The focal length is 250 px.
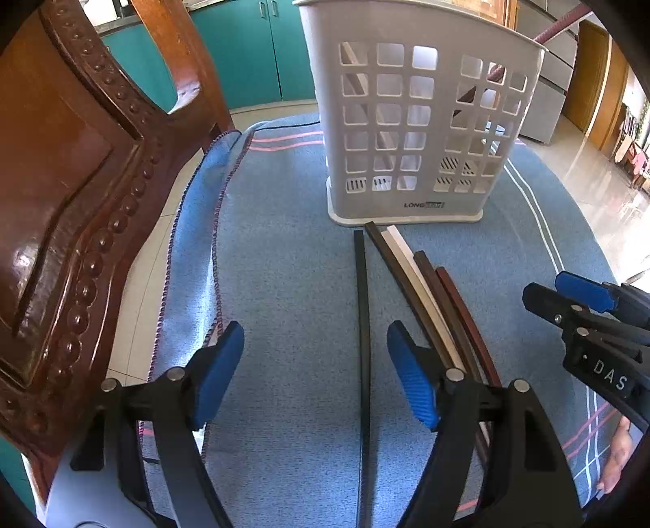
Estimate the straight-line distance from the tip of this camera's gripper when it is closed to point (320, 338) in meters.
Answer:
0.009

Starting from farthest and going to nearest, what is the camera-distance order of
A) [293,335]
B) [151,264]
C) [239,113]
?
[239,113]
[151,264]
[293,335]

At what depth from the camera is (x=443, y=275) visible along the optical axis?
14.4 cm

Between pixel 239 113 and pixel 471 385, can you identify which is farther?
pixel 239 113

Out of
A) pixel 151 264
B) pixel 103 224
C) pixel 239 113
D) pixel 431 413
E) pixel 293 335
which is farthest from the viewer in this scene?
pixel 239 113

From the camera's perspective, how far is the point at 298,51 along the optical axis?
36.84 inches

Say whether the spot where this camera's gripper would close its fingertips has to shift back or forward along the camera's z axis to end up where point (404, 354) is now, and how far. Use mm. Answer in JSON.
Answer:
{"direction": "back", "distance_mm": 39}

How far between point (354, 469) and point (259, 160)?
0.245 metres

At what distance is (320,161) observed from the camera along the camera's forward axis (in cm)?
21.2

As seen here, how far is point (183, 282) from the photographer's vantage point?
15.2 centimetres

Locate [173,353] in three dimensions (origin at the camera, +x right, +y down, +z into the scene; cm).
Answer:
(-8.7, 5.7, 12.9)

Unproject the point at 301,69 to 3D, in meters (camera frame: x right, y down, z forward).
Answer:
(-0.064, -1.015, 1.033)

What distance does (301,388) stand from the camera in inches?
4.68

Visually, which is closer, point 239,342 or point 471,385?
point 471,385

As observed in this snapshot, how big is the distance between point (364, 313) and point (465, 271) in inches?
3.07

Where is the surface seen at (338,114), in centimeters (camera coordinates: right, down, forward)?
(1.2, -7.2, 10.7)

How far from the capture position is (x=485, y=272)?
145 mm

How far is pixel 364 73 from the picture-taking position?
87 mm

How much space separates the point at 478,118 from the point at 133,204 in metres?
0.195

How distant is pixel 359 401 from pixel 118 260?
14.4 cm

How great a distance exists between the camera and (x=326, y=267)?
0.517 ft

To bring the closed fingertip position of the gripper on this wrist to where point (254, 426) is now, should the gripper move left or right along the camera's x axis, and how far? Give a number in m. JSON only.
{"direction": "left", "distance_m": 0.030}

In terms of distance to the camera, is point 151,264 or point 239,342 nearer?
point 239,342

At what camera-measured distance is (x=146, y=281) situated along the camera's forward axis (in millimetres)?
757

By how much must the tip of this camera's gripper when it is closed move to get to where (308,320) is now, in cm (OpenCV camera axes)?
(-0.3, -0.1, 0.9)

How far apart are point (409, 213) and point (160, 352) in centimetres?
19.2

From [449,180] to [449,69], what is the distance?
0.246ft
